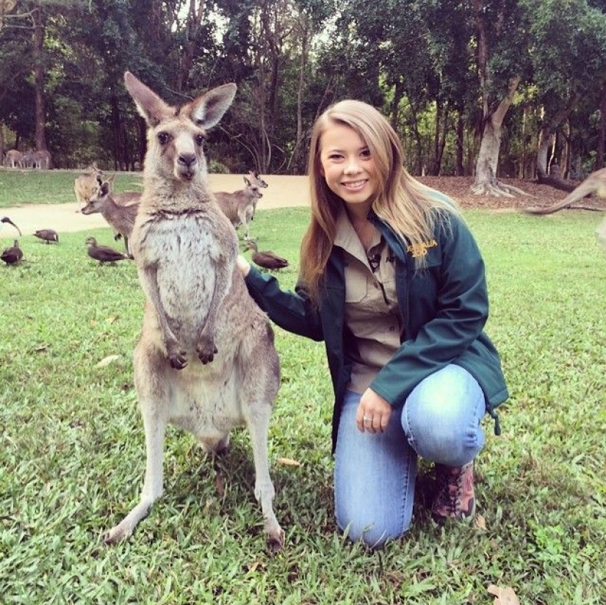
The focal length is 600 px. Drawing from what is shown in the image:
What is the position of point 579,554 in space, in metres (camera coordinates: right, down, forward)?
(0.82, 0.75, 1.79)

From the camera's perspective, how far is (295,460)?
235cm

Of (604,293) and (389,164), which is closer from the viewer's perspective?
(389,164)

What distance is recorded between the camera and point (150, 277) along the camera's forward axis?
1.92m

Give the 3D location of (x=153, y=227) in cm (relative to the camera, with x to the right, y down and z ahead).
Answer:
(-47, -24, 191)

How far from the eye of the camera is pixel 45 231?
292 inches

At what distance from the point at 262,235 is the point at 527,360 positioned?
6315 mm

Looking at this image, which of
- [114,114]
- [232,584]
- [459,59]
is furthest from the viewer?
[114,114]

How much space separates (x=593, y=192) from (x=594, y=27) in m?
11.0

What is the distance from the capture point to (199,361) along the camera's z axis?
1920 millimetres

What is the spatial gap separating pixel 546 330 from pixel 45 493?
3187mm

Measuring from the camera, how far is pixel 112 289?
202 inches

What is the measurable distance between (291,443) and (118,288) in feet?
10.5

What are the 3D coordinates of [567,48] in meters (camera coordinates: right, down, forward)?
(4.99, -4.80, 11.34)

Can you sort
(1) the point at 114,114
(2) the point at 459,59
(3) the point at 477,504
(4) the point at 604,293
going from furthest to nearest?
(1) the point at 114,114, (2) the point at 459,59, (4) the point at 604,293, (3) the point at 477,504

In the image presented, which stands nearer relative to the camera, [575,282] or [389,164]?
[389,164]

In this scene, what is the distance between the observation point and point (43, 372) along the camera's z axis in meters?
3.13

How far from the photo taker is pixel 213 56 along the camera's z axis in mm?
20766

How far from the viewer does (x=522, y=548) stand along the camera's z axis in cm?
183

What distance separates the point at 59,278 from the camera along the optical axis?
5.45 meters

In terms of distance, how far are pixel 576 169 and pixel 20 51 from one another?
20.2m

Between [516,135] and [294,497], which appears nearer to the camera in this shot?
[294,497]

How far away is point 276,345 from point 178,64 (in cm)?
1895
